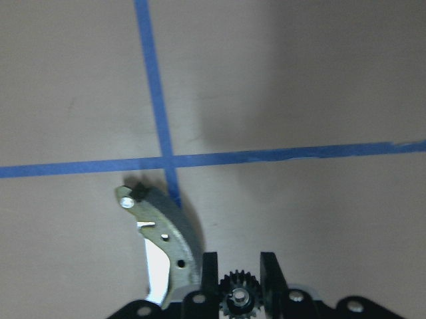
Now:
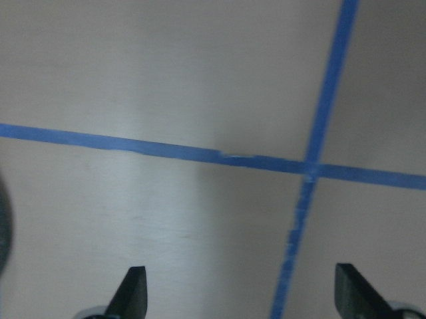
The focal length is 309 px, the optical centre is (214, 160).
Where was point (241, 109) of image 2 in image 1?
out of view
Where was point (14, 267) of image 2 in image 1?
hidden
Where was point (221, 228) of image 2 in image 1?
out of view
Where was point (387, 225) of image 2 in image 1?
out of view
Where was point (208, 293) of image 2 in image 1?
out of view
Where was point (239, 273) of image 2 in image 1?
out of view
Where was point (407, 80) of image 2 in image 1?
out of view
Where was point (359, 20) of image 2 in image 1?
out of view
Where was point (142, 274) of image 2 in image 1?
on the gripper
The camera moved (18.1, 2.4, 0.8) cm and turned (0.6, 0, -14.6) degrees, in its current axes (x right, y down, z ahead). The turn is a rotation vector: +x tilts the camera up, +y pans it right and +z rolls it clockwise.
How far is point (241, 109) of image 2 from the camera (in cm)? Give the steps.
In image 1: out of view, so can't triangulate
Depth ≈ 20.7 cm
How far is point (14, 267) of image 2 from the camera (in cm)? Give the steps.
In image 1: hidden, so can't triangulate
Depth ≈ 25.7 cm
